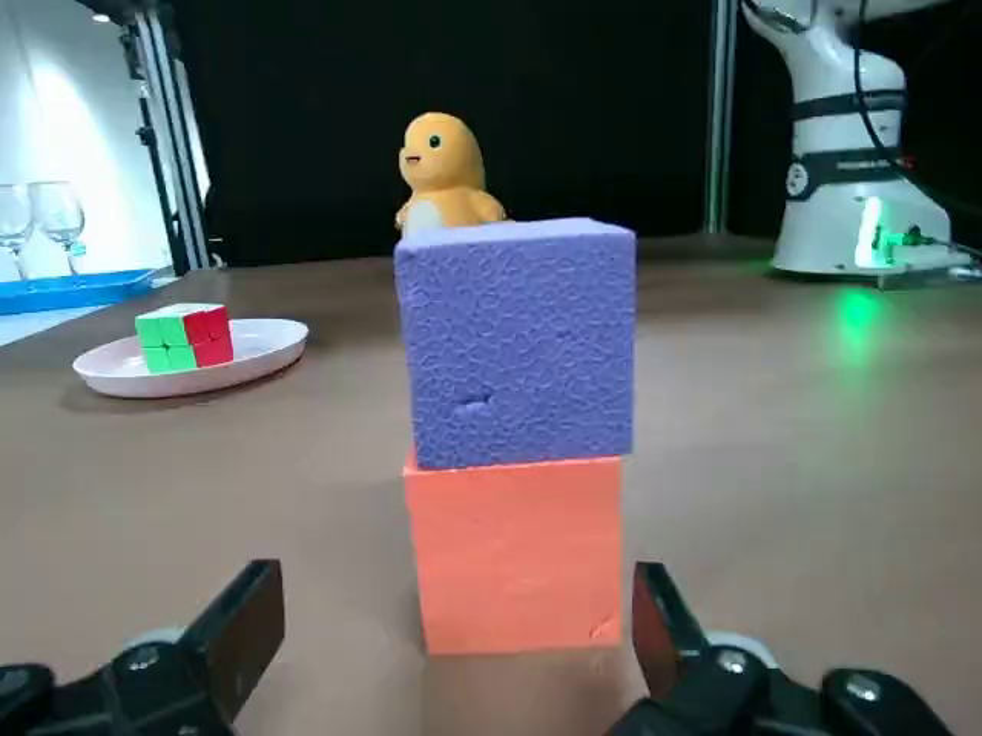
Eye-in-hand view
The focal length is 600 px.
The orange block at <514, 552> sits 17.1 cm from the camera.
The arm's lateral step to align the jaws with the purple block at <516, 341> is 1.4 cm to the right.
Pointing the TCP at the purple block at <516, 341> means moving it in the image up.
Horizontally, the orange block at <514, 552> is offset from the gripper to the right.
